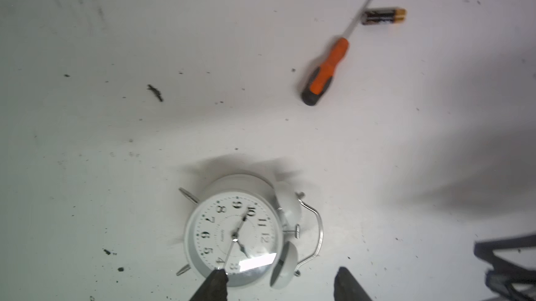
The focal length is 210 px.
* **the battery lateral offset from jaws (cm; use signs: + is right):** +12.3
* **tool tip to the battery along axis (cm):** 23.6
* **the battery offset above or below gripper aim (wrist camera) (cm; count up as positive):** +12.1
